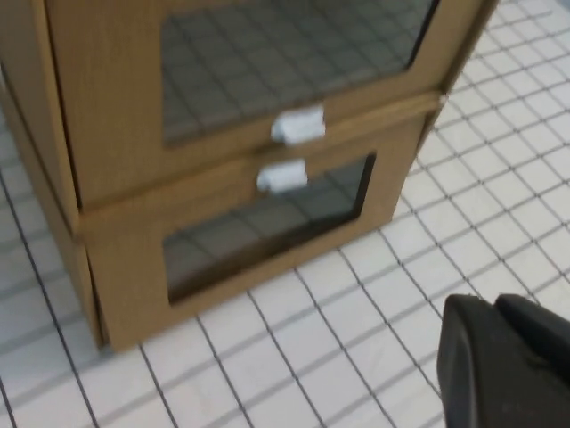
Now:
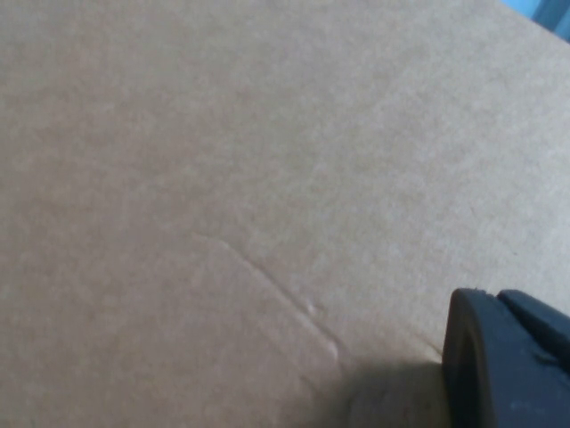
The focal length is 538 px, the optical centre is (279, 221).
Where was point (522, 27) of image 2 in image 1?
out of view
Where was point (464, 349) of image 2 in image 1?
on the gripper
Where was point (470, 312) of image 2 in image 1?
on the gripper
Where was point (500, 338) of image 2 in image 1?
on the gripper
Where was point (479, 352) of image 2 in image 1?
on the gripper
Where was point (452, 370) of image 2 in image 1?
on the gripper
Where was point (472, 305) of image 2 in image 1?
on the gripper
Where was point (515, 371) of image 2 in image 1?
on the gripper
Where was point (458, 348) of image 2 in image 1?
on the gripper
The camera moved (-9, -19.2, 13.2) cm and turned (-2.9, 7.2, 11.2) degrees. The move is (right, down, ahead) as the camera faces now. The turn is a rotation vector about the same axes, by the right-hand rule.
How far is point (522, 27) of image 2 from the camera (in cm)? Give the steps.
In image 1: out of view, so can't triangulate
Estimated depth ≈ 18.7 cm
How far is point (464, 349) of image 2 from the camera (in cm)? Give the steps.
In image 1: it moves with the camera, so can't triangulate
Estimated depth ≈ 10.2 cm
